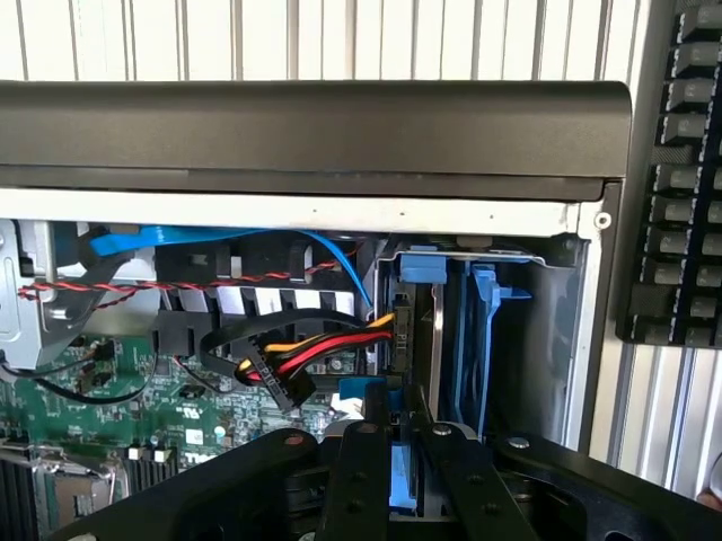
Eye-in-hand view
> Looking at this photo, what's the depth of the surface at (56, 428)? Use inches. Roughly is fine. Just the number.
14
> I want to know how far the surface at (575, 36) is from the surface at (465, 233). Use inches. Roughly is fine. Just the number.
9
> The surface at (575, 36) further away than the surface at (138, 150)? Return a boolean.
true
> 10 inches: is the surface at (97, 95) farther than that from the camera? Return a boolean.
false
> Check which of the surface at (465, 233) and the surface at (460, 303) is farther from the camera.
surface at (460, 303)
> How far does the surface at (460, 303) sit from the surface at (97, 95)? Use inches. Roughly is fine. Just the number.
6
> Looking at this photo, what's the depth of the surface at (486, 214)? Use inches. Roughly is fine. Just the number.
5
